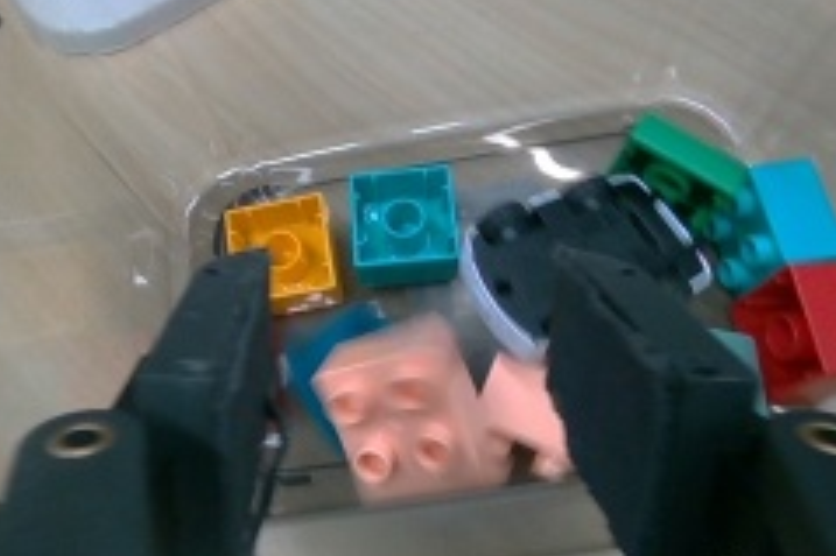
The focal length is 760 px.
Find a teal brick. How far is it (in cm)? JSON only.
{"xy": [404, 222], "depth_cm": 24.1}
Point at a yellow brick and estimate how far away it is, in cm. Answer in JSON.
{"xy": [288, 246], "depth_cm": 24.2}
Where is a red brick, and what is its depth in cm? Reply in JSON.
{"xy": [816, 326], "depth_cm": 20.0}
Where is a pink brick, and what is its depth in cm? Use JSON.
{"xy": [404, 407], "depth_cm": 19.7}
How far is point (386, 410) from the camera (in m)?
0.20
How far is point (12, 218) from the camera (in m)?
0.17
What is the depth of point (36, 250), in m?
0.18
